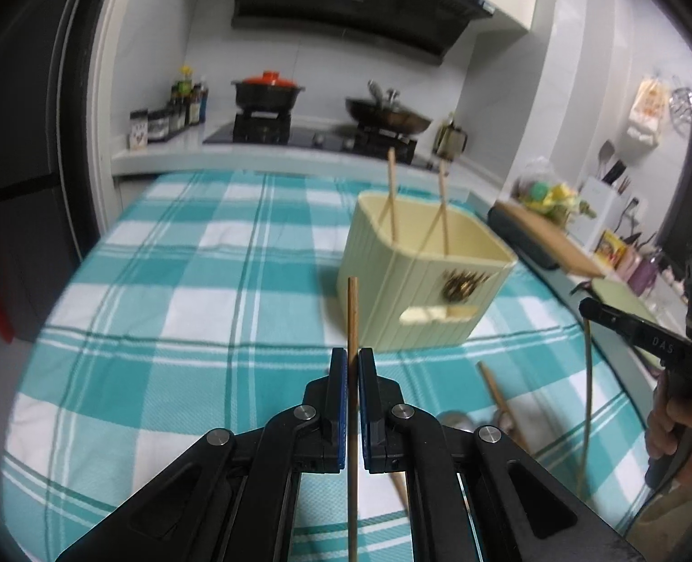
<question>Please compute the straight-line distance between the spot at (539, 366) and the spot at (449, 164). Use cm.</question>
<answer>98.8 centimetres</answer>
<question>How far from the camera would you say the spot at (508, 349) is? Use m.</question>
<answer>0.327 metres</answer>
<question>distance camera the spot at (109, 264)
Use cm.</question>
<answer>28.8 centimetres</answer>
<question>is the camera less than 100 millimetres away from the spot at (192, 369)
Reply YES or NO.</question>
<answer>NO</answer>
